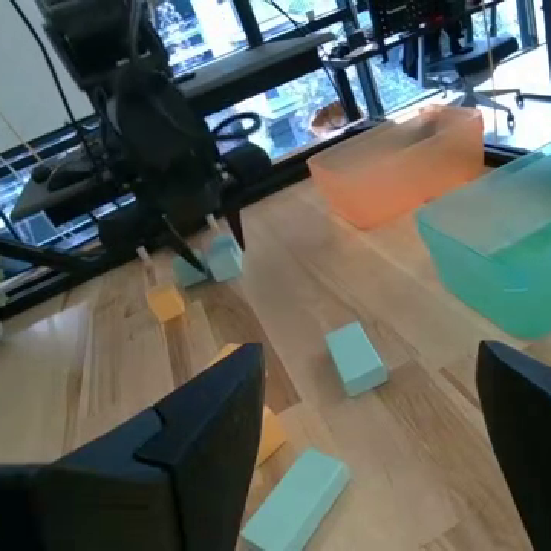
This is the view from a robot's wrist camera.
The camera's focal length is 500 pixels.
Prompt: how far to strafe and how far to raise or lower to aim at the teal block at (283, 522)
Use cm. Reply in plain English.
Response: To aim the arm at the teal block at (283, 522), jog it 3.5cm left and 15.8cm down.

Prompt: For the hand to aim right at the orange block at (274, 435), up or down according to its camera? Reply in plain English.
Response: In the camera picture, the jaws need to travel toward the orange block at (274, 435) by going down.

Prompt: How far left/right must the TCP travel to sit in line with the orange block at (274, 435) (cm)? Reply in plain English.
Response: The TCP must translate sideways to align with the orange block at (274, 435), by 4.6cm left.

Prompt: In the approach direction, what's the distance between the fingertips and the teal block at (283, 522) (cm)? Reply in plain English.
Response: Along the tool axis, the teal block at (283, 522) sits beyond the tool tip by 10.3cm.

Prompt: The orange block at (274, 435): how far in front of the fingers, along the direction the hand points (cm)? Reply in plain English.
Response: Along where the gripper points, the separation between its tips and the orange block at (274, 435) is 17.0cm.

